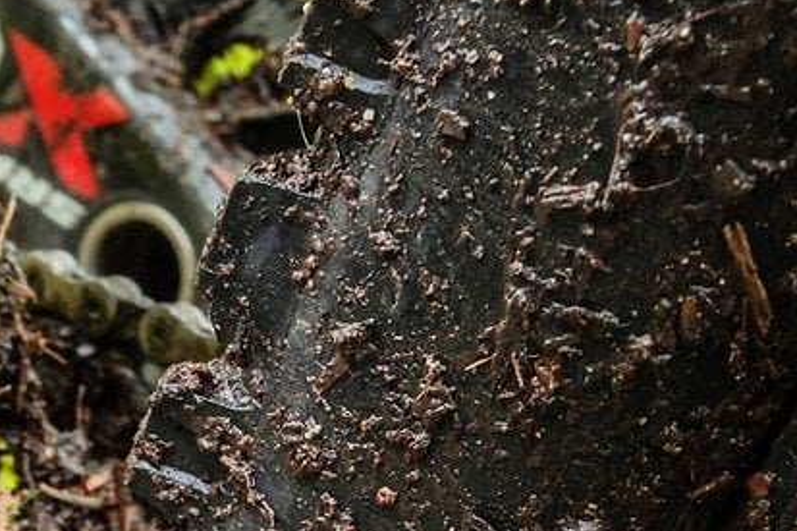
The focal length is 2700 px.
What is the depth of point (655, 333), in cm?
23.0
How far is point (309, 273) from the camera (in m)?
0.243
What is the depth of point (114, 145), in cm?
39.4
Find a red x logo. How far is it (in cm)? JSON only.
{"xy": [54, 118], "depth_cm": 39.7}
